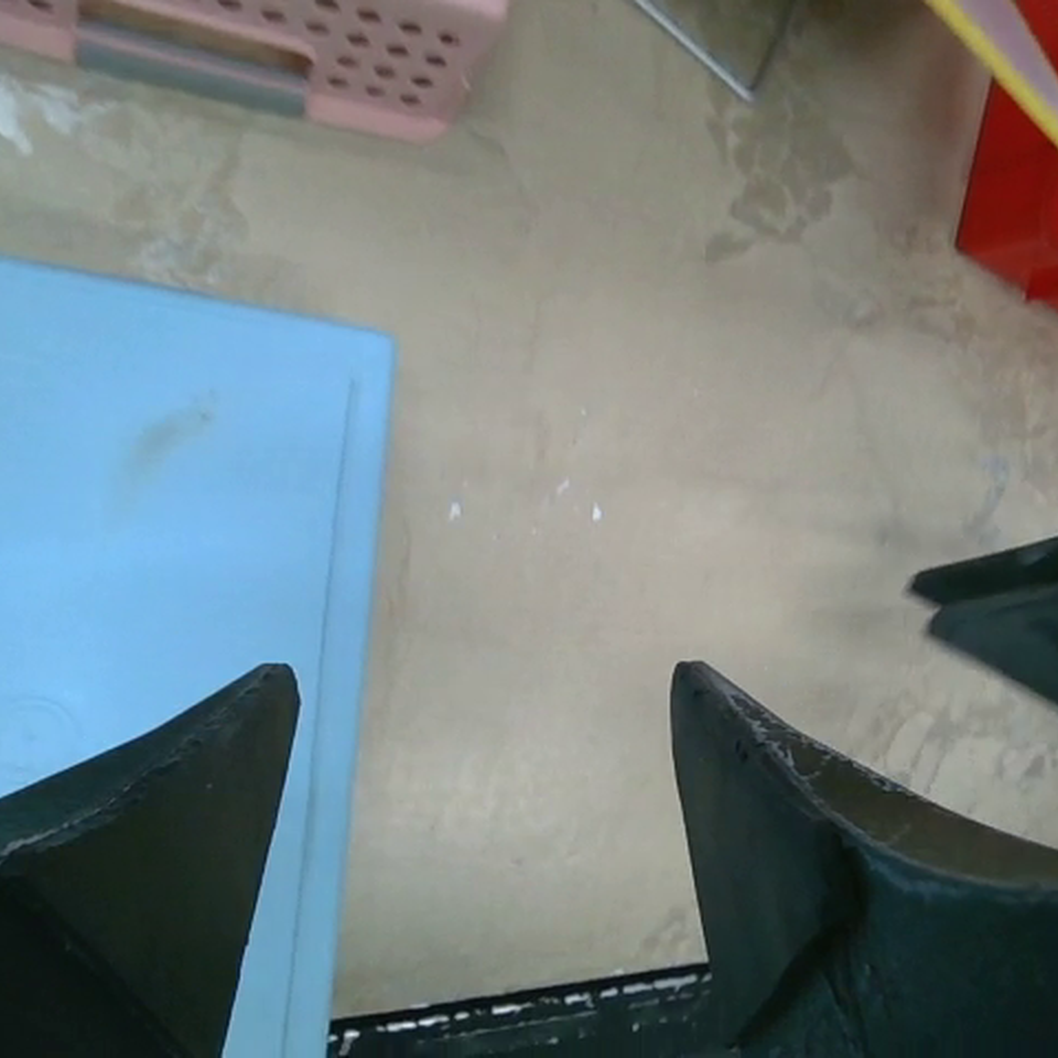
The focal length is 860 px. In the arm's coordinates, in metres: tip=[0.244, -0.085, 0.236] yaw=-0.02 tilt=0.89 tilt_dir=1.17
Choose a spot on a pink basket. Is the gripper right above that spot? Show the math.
Pink basket: pixel (382, 67)
Going straight down, the gripper lands at: (317, 604)
Offset right in the picture ≈ 0.032 m
Offset up in the picture ≈ 0.199 m
Picture right, in the arm's axes = (cos(yaw), sin(yaw)) = (cos(-0.02), sin(-0.02)) = (1.000, -0.020)
Picture up, in the arm's axes = (-sin(yaw), cos(yaw)) = (0.020, 1.000)
Move = offset right × picture right + offset up × picture up = 0.032 × (1.000, -0.020) + 0.199 × (0.020, 1.000) = (0.036, 0.198) m
Target = tip + move = (0.244, -0.085) + (0.036, 0.198) = (0.280, 0.113) m
Distance to move = √(0.036² + 0.198²) = 0.201 m
Lined up (within 0.02 m)? 0.201 ≥ 0.02, so no
